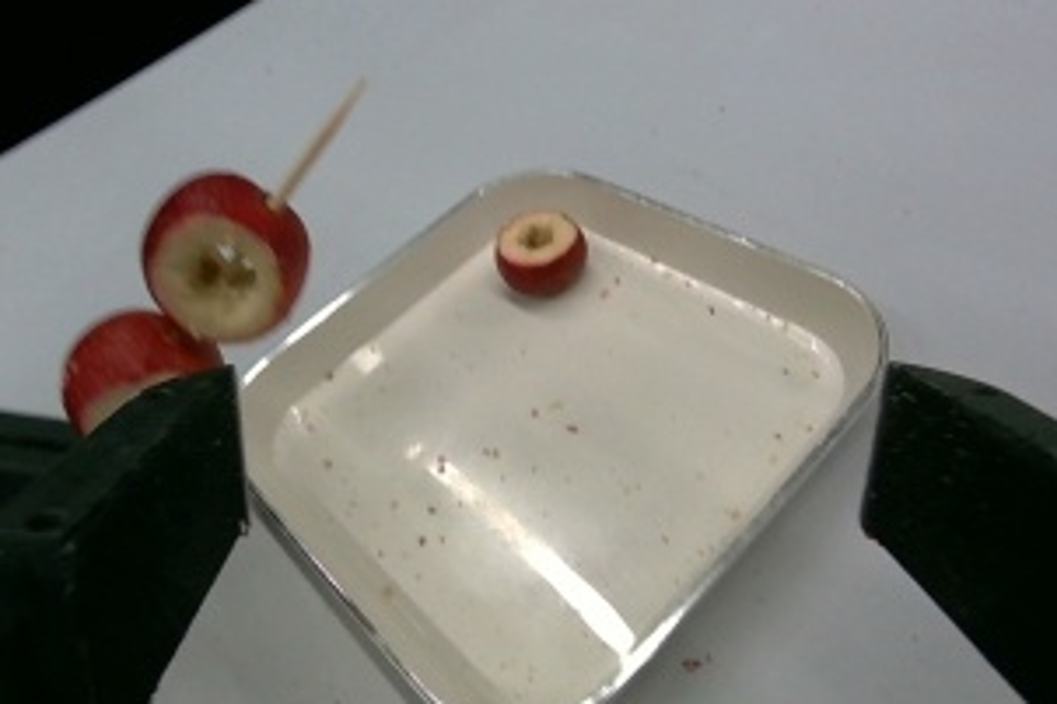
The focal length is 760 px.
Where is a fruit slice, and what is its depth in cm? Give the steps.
Location: (134, 352)
Opposite edges: (64, 390), (182, 331)
Size in pixels = √((182 - 64)² + (390 - 331)²) = 132 px
True size ≈ 2.4 cm
Depth = focal length · true size / size in pixels = 760 · 2.4 / 132 = 13.8 cm
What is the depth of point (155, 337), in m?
0.148
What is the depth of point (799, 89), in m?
0.295
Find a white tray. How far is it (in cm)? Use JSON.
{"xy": [526, 460], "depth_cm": 21.2}
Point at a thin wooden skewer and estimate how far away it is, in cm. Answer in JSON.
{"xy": [271, 201], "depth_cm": 13.9}
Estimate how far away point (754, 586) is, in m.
0.177
